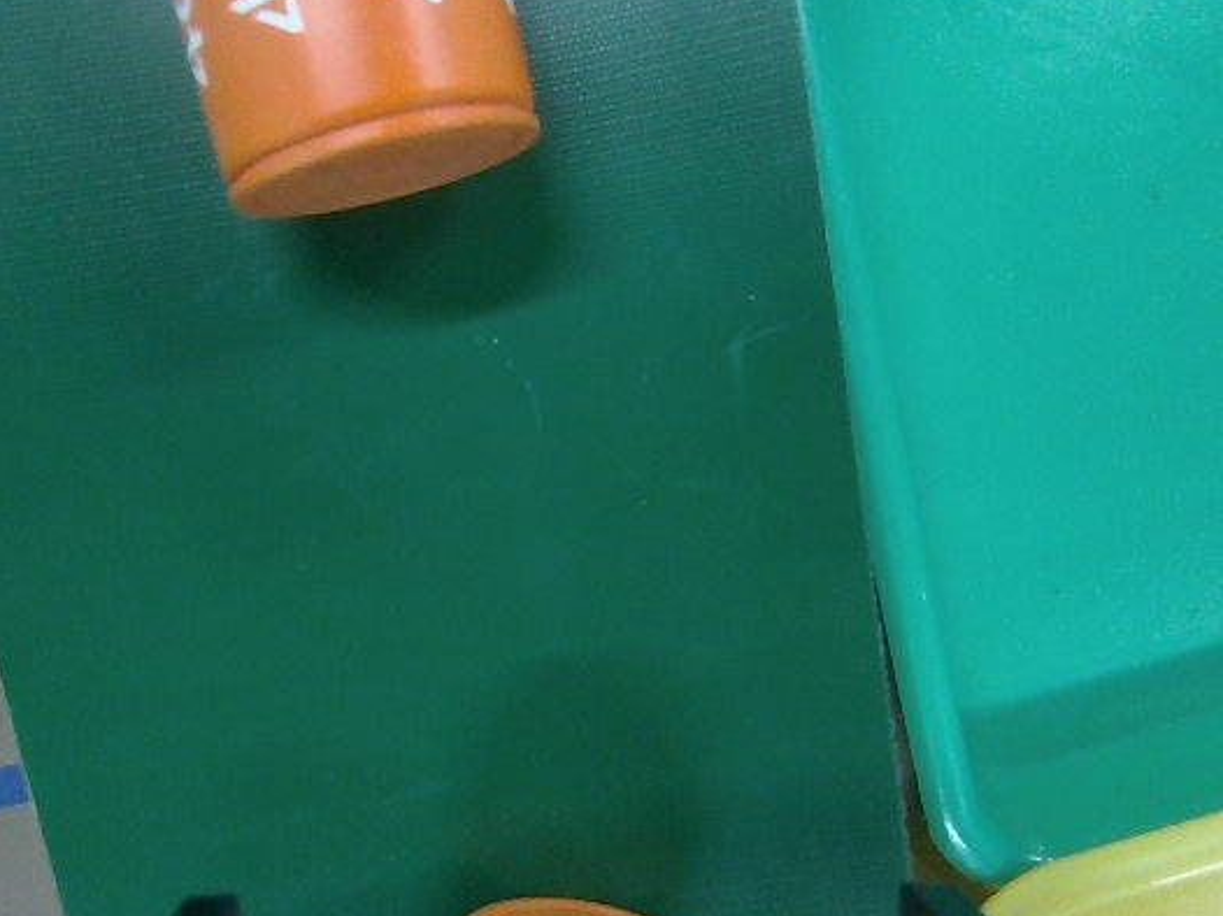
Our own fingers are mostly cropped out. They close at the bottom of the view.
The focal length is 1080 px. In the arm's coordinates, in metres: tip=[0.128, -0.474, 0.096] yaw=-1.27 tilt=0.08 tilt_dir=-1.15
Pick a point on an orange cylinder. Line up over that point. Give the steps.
Orange cylinder: pixel (356, 84)
Spot straight below the gripper: (540, 841)
Offset right in the image ≈ -0.026 m
Offset up in the image ≈ 0.115 m
Image right, in the arm's axes = (cos(yaw), sin(yaw)) = (cos(-1.27), sin(-1.27)) = (0.296, -0.955)
Image up, in the arm's axes = (-sin(yaw), cos(yaw)) = (0.955, 0.296)
Move = offset right × image right + offset up × image up = -0.026 × (0.296, -0.955) + 0.115 × (0.955, 0.296) = (0.102, 0.059) m
New position = tip + move = (0.128, -0.474) + (0.102, 0.059) = (0.230, -0.415) m
Length of the move = √(0.102² + 0.059²) = 0.118 m
Already lined up (within 0.02 m)? 0.118 ≥ 0.02, so no
